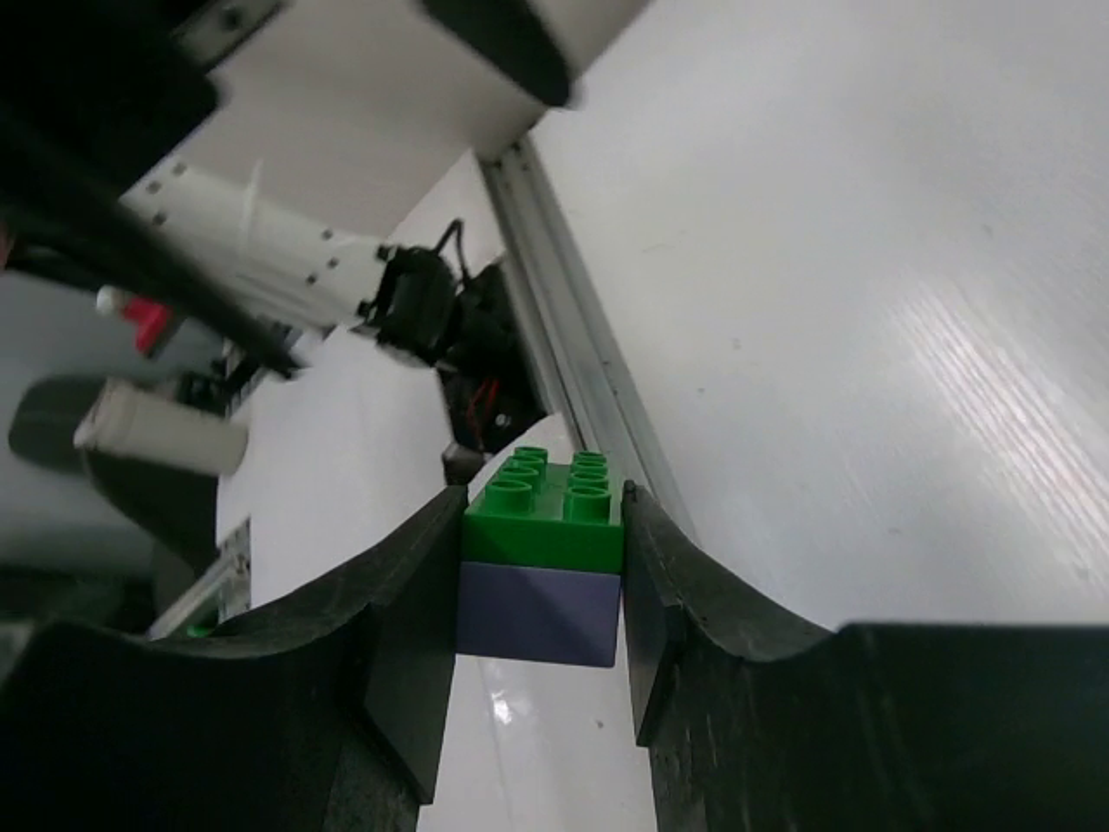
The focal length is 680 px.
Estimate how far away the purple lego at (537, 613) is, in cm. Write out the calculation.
Actual size ≈ 1.8 cm
Opposite edges: (533, 659), (541, 569)
Size in pixels = √((541 − 533)² + (659 − 569)²) = 90 px
Distance = focal length × actual size ÷ size in pixels = 680 × 1.8 ÷ 90 = 13.6 cm
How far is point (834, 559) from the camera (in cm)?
38.3
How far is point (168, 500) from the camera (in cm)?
170.9
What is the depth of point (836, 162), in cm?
46.4
